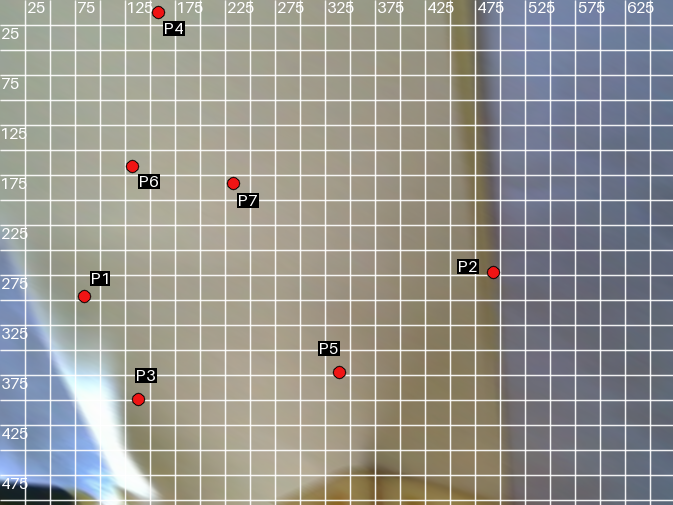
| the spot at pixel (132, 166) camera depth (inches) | 3.7 |
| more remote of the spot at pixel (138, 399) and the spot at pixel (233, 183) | spot at pixel (138, 399) |
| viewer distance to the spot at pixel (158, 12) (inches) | 3.1 |
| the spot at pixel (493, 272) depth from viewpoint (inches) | 2.5 |
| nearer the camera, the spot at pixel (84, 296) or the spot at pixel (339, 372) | spot at pixel (339, 372) |
